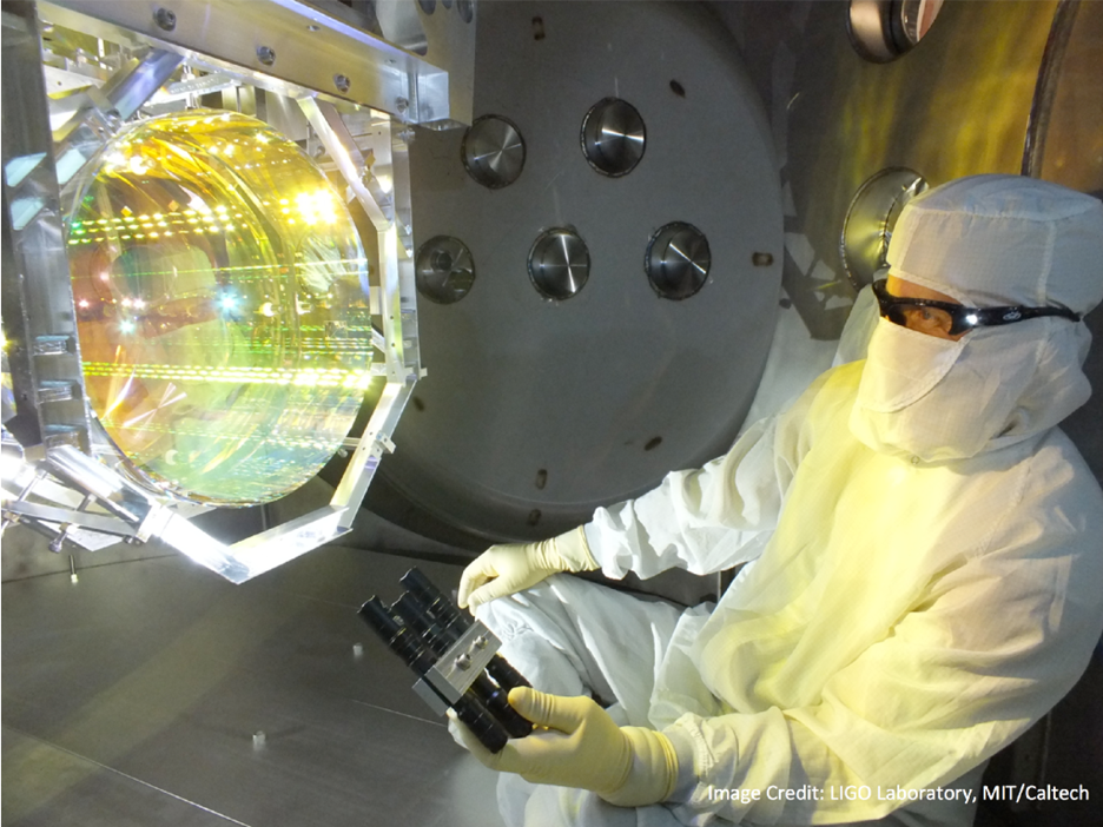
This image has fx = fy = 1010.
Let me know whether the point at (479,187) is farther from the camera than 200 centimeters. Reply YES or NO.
NO
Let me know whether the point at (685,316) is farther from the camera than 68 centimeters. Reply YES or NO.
YES
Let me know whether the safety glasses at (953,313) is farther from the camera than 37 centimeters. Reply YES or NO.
YES
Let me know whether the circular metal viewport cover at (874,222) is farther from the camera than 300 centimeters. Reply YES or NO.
NO
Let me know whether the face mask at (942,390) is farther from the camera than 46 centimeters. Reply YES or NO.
YES
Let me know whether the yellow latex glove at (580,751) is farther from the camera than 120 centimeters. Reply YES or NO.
NO
